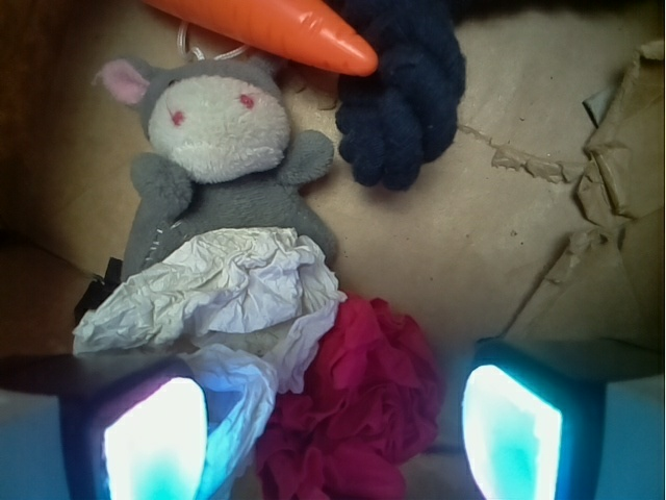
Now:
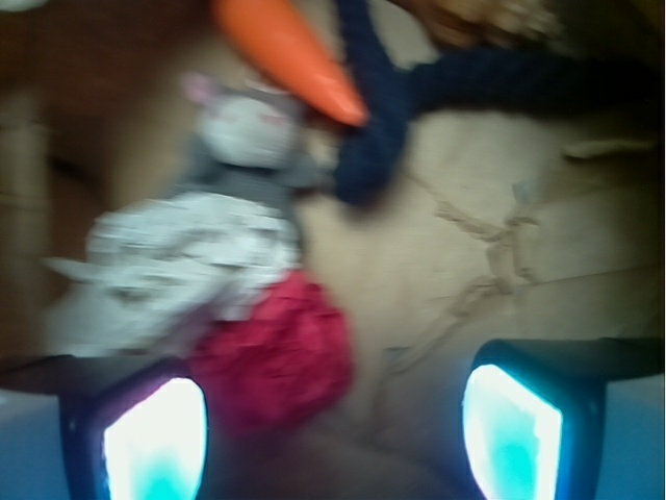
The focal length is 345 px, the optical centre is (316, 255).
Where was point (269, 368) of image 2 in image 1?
[364, 434]
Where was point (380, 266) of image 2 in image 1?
[440, 246]
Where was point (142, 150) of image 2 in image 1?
[85, 183]
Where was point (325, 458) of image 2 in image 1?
[432, 477]
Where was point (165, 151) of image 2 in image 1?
[116, 175]
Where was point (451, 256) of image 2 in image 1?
[527, 212]
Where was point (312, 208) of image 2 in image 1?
[332, 197]
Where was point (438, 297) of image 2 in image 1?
[523, 265]
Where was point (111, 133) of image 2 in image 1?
[40, 173]
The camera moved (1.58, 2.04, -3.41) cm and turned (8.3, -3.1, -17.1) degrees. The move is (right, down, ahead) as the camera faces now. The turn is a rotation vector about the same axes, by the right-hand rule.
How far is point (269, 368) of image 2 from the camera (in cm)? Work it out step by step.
Match in image 1: (364, 434)
Lens distortion: small
With the camera's turn undone = (364, 434) rotated by (-8.3, 3.1, 17.1) degrees = (320, 514)
Parallax in y = 514 - 368 = 146 px
Pixels from centre = 514 - 255 = 259 px
Depth = (focal length * move down - pixels from centre * move ahead) / parallax = (345 * 2.04 - 259 * (-3.41)) / 146 = (703.8 - (-883.19)) / 146 = 1586.99 / 146 = 10.9 cm
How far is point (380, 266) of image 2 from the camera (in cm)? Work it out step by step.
Match in image 1: (440, 246)
Lens distortion: small
With the camera's turn undone = (440, 246) rotated by (-8.3, 3.1, 17.1) degrees = (453, 337)
Parallax in x = 453 - 380 = 73 px
Pixels from centre = 453 - 316 = 137 px
Depth = (focal length * move right - pixels from centre * move ahead) / parallax = (345 * 1.58 - 137 * (-3.41)) / 73 = (545.1 - (-467.17)) / 73 = 1012.27 / 73 = 13.9 cm
